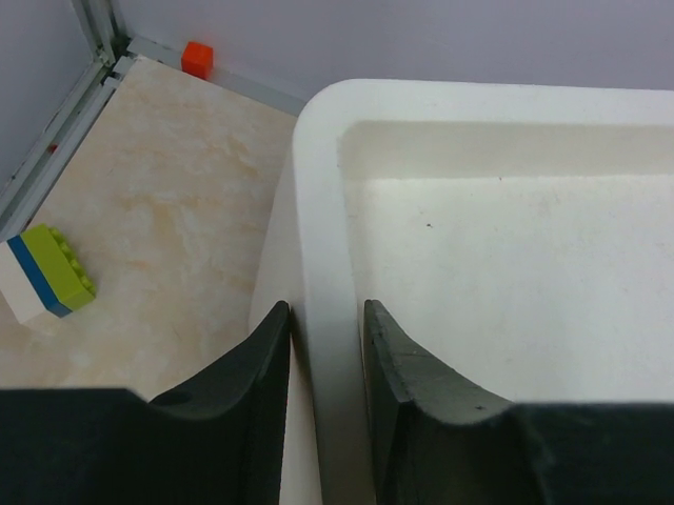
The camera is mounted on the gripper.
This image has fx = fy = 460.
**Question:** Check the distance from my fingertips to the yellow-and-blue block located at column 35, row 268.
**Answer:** 287 millimeters

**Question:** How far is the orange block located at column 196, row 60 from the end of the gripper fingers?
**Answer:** 397 millimeters

